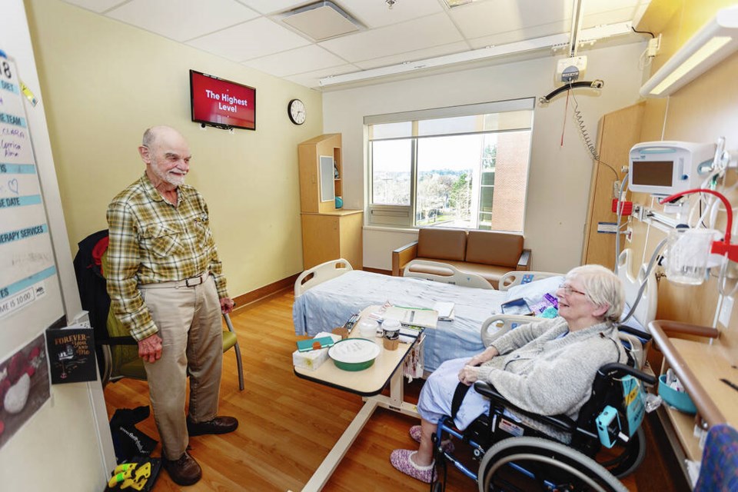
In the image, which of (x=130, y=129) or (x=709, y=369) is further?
(x=130, y=129)

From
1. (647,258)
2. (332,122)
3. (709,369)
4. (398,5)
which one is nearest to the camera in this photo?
(709,369)

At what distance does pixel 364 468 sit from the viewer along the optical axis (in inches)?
64.7

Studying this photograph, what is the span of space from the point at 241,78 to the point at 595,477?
3990mm

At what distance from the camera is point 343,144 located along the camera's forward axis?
15.3 ft

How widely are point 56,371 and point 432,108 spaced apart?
400 cm

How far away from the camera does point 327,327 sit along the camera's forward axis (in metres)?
2.43

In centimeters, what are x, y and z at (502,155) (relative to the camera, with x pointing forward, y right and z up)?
(385, 159, 108)

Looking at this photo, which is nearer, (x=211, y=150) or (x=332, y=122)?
(x=211, y=150)

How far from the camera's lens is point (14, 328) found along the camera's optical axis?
1012mm

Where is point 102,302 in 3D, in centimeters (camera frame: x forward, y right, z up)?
(181, -149, -32)

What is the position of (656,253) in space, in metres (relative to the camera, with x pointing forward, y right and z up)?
(1.25, 1.11, -0.03)

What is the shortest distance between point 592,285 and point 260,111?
361cm

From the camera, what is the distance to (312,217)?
434 centimetres

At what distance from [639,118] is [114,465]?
426 centimetres

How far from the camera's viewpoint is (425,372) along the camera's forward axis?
7.00 ft

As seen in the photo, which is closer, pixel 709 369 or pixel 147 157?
pixel 709 369

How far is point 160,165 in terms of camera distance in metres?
1.46

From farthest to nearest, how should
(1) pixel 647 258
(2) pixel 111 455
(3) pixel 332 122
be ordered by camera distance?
(3) pixel 332 122 > (1) pixel 647 258 > (2) pixel 111 455

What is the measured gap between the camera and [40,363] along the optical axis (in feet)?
3.73

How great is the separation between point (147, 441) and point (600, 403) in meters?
2.15

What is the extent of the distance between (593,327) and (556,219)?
272cm

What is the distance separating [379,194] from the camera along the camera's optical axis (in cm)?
470
